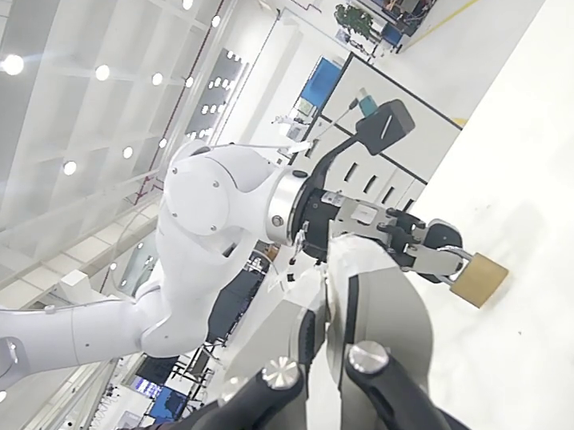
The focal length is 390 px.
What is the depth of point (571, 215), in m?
0.309
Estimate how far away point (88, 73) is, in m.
3.884
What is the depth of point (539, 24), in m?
0.528
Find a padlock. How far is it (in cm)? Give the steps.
Position in the image: (481, 279)
Endpoints: (464, 300), (493, 261)
Span in pixels = √((493 - 464)² + (300 - 261)²) = 49 px
Physical span ≈ 4.4 cm
Depth = focal length × physical span / span in pixels = 390 × 4.4 / 49 = 35.0 cm
